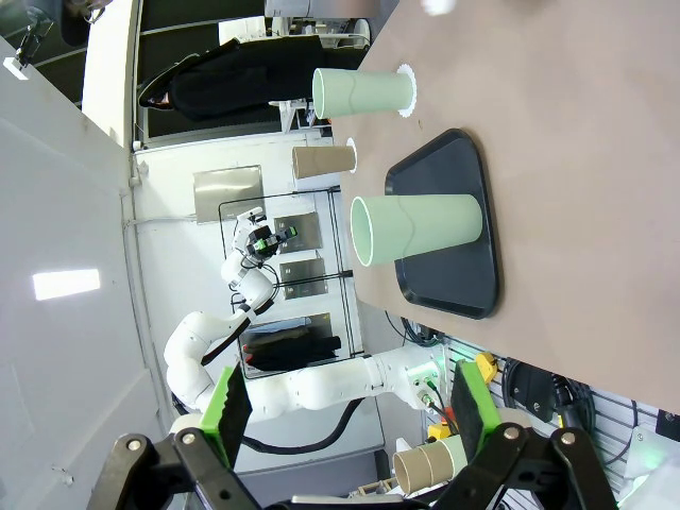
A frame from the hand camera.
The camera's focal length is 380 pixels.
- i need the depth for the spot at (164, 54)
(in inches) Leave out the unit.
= 146.4
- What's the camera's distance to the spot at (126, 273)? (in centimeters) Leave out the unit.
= 361.1
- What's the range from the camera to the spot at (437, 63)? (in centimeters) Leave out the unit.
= 51.1
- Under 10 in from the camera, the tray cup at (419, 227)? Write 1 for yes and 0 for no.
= 0
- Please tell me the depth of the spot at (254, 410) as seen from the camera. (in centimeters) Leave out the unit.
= 88.5
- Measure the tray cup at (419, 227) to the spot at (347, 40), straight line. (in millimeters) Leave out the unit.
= 2753
